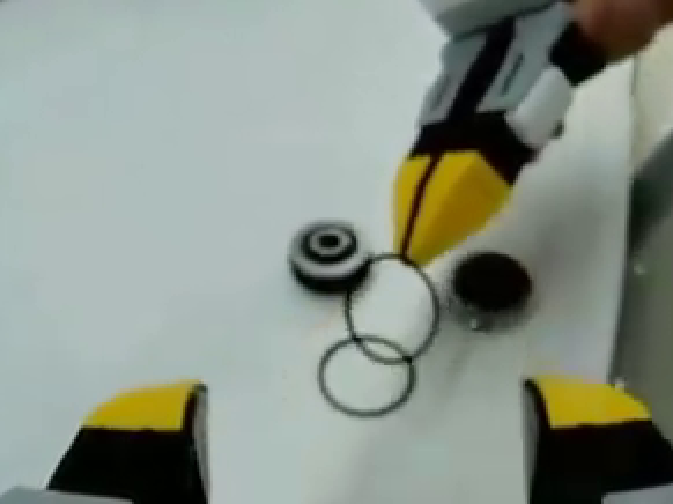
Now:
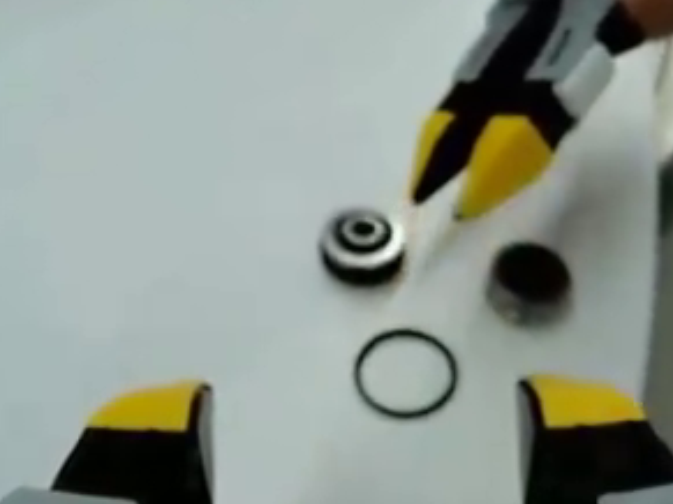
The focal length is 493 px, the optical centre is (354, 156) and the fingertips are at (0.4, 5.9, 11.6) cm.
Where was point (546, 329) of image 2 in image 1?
[508, 335]
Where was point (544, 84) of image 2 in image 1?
[497, 114]
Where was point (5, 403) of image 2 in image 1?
[1, 414]
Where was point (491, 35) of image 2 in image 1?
[451, 73]
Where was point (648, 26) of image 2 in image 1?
[608, 44]
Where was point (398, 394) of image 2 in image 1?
[358, 395]
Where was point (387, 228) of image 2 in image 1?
[352, 239]
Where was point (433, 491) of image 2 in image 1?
[391, 488]
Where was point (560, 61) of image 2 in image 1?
[512, 88]
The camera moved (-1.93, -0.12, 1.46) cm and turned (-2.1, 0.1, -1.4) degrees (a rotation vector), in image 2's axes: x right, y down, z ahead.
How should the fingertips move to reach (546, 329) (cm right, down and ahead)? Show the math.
In image 1: (508, 335)
Lens distortion: too large to triangulate
Estimated depth ~ 21.6 cm
Right of the camera ~ 9.3 cm
Down from the camera ~ 8.4 cm
Offset = (right, down, depth) - fingertips = (9.3, 8.4, 21.6) - (0.4, 5.9, 11.6) = (8.9, 2.5, 10.0) cm
Would the fingertips close on that exact spot? no
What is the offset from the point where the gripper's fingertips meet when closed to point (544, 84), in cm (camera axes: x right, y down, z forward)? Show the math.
In image 1: (497, 114)
Lens distortion: too large to triangulate
Estimated depth ~ 20.2 cm
Right of the camera ~ 8.3 cm
Down from the camera ~ -3.1 cm
Offset = (right, down, depth) - fingertips = (8.3, -3.1, 20.2) - (0.4, 5.9, 11.6) = (7.9, -9.0, 8.6) cm
Would the fingertips close on that exact spot? no
